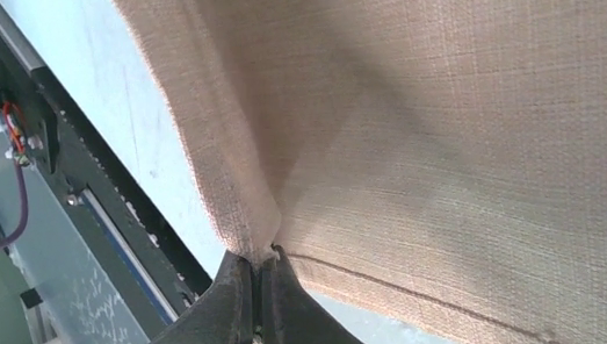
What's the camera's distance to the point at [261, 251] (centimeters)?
Roughly 13.1 centimeters
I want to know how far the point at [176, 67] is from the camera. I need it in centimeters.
Roughly 13.0 centimeters
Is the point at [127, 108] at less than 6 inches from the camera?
No
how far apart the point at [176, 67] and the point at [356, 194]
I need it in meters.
Roughly 0.069 meters
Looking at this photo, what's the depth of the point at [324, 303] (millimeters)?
Roughly 190 millimeters
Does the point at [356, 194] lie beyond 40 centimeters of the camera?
No
